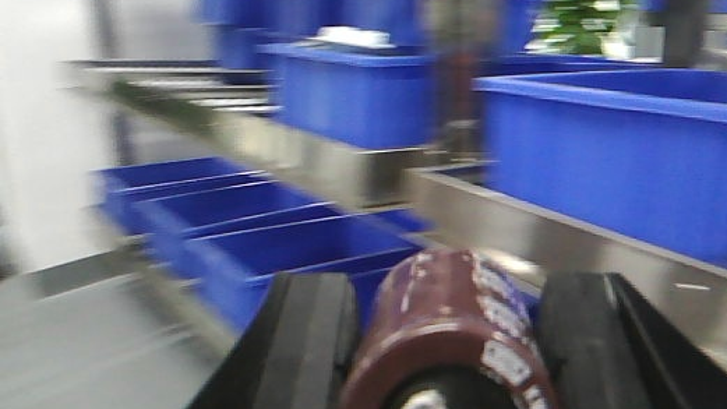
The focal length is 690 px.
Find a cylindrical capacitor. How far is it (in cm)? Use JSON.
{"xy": [450, 374], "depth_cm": 9.8}
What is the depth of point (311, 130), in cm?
120.1
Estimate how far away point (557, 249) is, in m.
0.809
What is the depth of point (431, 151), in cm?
105.0
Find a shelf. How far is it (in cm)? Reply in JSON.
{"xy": [586, 242], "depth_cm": 77.2}
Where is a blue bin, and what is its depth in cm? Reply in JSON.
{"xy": [670, 151], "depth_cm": 70.2}
